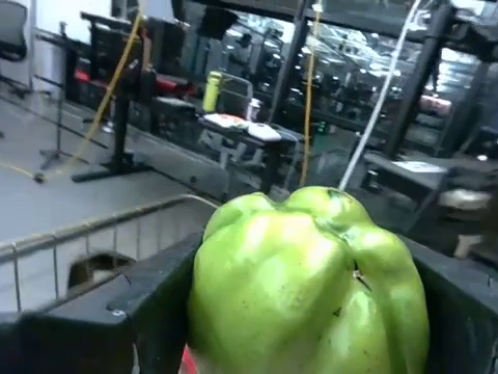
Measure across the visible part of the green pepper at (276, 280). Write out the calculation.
Real span ≈ 5.5 cm
Edges: (193, 280), (420, 280)
Span in pixels = 420 − 193 = 227 px
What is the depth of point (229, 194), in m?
2.905
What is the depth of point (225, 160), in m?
3.042
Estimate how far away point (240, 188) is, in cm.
303.4
